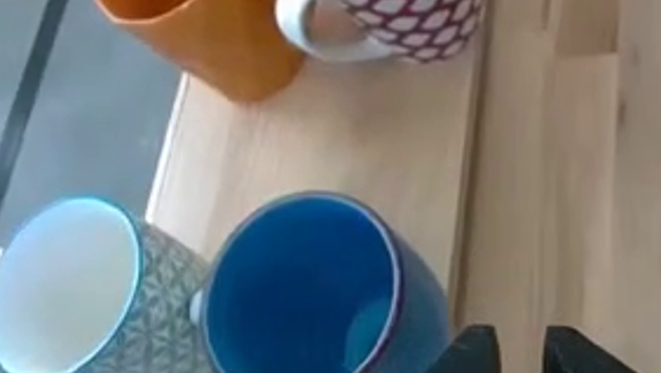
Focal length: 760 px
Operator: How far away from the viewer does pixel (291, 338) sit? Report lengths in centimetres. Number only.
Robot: 34.7
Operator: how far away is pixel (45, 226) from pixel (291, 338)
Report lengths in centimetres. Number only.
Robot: 12.3
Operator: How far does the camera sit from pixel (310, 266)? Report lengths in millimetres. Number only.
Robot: 349
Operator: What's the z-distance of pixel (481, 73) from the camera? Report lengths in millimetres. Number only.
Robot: 472
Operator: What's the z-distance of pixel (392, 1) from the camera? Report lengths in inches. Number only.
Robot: 14.7
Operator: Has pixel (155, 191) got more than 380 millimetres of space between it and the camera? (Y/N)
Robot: Y
